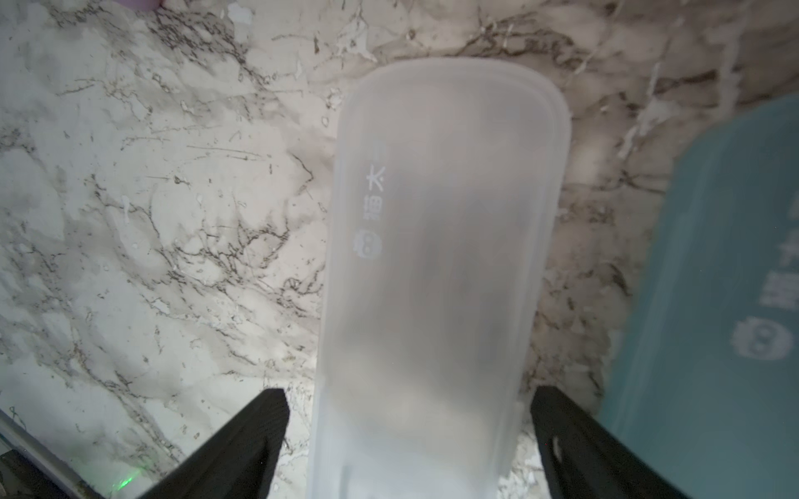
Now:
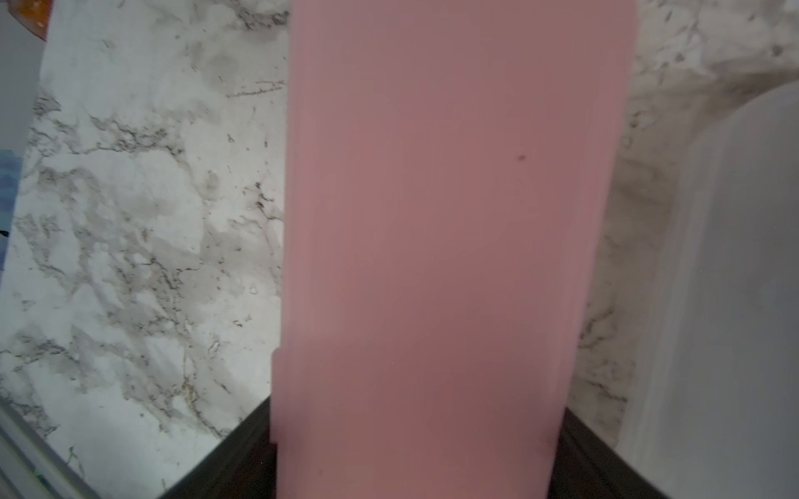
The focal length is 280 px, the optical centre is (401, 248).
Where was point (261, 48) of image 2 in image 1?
[73, 46]
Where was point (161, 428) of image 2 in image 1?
[67, 385]
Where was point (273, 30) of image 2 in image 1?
[78, 28]
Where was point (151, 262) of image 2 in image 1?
[33, 250]
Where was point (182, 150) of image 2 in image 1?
[34, 148]
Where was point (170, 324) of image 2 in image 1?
[56, 302]
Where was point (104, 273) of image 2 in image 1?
[2, 263]
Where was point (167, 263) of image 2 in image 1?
[44, 250]
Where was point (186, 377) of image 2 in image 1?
[75, 343]
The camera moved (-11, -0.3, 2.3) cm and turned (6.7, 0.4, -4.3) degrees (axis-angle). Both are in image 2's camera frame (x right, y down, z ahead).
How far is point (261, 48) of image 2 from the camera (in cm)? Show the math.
Match in image 1: (73, 46)
Lens distortion: small, but non-square pixels can throw off triangulation
Estimated depth: about 15.1 cm
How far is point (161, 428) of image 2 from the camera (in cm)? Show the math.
Match in image 1: (67, 385)
Lens distortion: small, but non-square pixels can throw off triangulation
Estimated depth: about 17.0 cm
